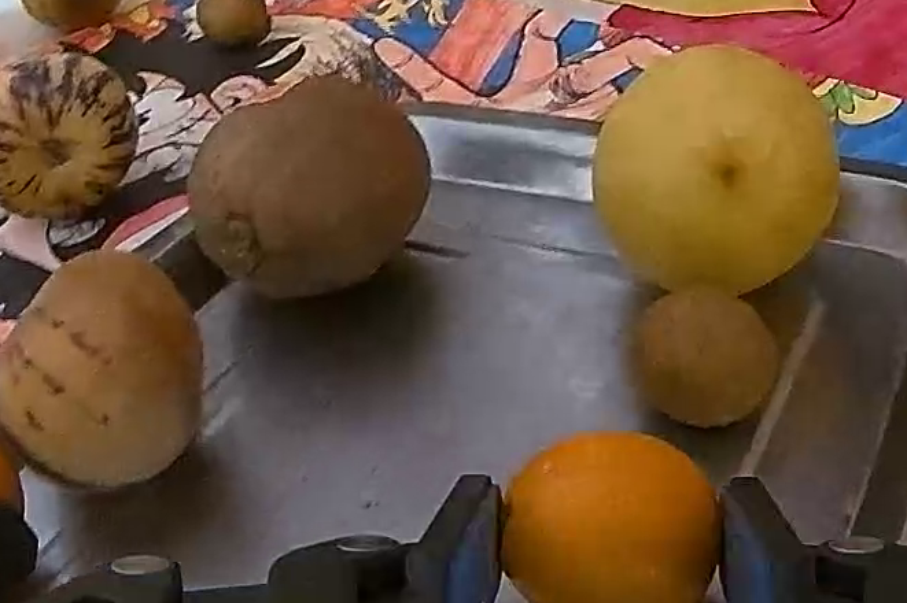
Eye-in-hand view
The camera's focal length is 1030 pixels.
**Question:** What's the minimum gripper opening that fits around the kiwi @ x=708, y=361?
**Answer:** 2.8 centimetres

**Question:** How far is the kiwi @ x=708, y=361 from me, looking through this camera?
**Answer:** 19.1 centimetres

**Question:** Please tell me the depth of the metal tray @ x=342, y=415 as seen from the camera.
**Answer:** 20.7 centimetres

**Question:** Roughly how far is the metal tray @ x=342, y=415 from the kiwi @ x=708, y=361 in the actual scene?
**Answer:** 7.7 centimetres

